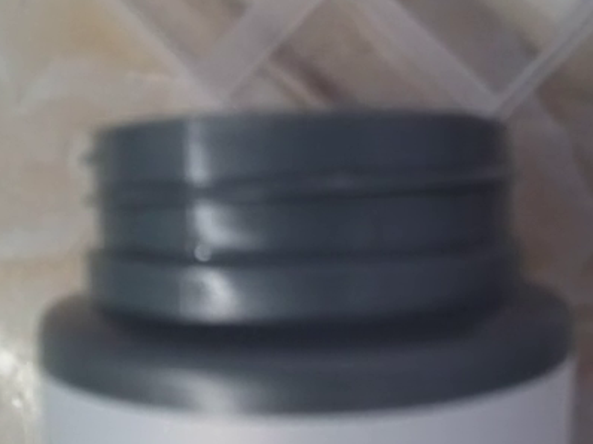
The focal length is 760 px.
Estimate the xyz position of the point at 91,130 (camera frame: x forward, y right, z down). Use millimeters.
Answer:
(120, -33, -15)

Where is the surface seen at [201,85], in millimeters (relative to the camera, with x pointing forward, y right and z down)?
(117, -15, -21)

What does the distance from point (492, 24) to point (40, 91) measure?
0.07 metres

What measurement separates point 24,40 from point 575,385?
0.343 feet

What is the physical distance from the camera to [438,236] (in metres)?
0.06

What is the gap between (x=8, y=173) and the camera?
12.2cm

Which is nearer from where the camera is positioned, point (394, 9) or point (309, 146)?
point (309, 146)

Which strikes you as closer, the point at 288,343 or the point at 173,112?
the point at 288,343

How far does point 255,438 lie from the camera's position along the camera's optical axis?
5.0cm

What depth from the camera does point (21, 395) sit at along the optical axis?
12.3 centimetres

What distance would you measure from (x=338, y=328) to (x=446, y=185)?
0.055ft

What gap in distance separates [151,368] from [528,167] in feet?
0.25

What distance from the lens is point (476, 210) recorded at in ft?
0.22

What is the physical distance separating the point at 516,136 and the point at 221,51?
4.7cm

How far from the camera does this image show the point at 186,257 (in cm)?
6.3

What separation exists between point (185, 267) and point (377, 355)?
18mm

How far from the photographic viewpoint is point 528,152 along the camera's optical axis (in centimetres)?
11.1

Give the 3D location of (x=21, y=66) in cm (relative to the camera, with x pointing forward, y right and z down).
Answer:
(12.1, -4.6, -2.6)

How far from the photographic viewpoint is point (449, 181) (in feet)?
0.21

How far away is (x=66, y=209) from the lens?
121mm

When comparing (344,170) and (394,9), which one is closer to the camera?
(344,170)
